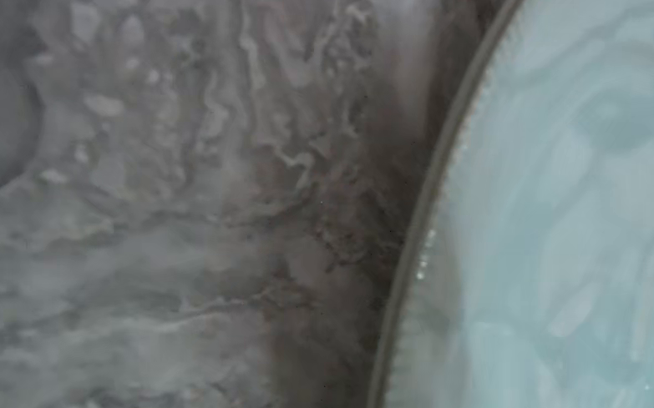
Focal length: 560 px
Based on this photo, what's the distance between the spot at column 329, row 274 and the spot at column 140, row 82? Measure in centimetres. 4.0 cm
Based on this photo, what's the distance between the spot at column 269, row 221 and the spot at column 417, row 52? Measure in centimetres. 4.3 cm
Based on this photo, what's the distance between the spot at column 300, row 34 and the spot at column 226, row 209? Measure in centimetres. 2.7 cm
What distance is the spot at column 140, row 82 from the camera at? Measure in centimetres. 7.8 cm
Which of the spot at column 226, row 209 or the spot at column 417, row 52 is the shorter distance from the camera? The spot at column 226, row 209
